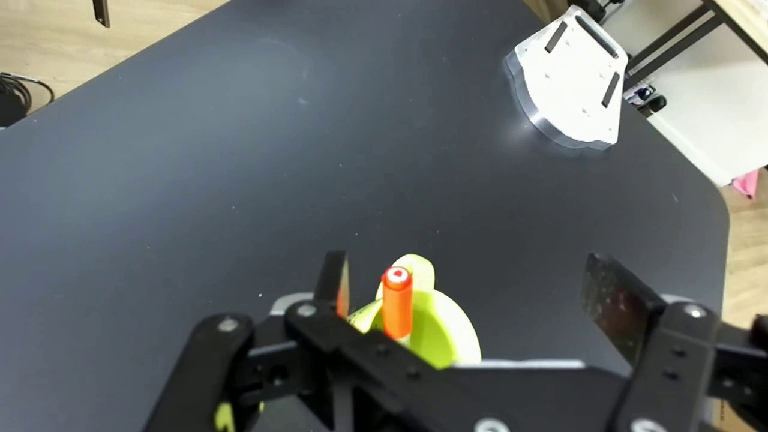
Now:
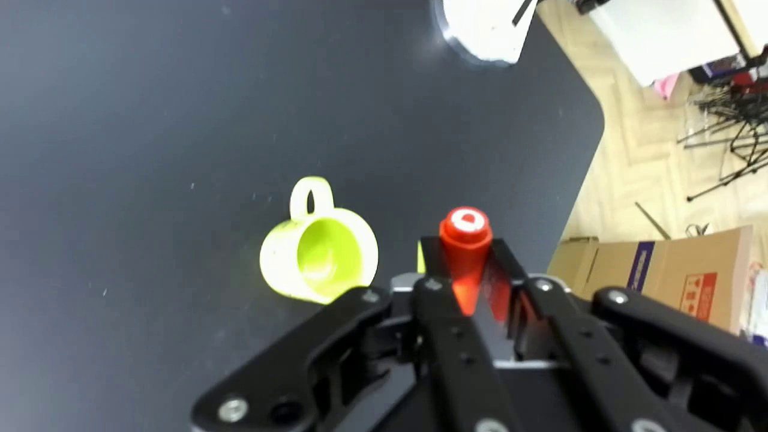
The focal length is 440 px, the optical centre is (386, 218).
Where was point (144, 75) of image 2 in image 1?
[208, 164]
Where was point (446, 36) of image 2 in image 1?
[534, 119]
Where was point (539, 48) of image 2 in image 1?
[635, 131]
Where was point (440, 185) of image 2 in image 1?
[553, 286]
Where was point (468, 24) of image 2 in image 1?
[557, 107]
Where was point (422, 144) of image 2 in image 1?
[525, 237]
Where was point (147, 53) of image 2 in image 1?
[214, 141]
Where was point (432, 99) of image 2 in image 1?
[529, 186]
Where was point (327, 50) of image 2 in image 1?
[407, 137]
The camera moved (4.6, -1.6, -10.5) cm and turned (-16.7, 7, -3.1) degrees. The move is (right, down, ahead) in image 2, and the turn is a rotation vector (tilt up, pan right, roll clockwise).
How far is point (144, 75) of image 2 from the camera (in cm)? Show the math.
In image 1: (208, 164)
Lens distortion: small
Corrected for the turn = (208, 164) rotated by (16.7, -7, 3.1) degrees = (129, 3)
Parallax in y = 3 - 75 = -72 px
Pixels from centre = 3 - 218 = -215 px
Depth = (focal length * move down - pixels from centre * move ahead) / parallax = (440 * (-1.6) - (-215) * (-10.5)) / (-72) = (-704 - 2257.5) / (-72) = -2961.5 / (-72) = 41.1 cm
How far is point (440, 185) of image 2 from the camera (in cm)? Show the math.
In image 1: (553, 286)
Lens distortion: small
Corrected for the turn = (553, 286) rotated by (16.7, -7, 3.1) degrees = (493, 164)
Parallax in x = 493 - 440 = 53 px
Pixels from centre = 493 - 386 = 107 px
Depth = (focal length * move right - pixels from centre * move ahead) / parallax = (440 * 4.6 - 107 * (-10.5)) / 53 = (2024 - (-1123.5)) / 53 = 3147.5 / 53 = 59.4 cm
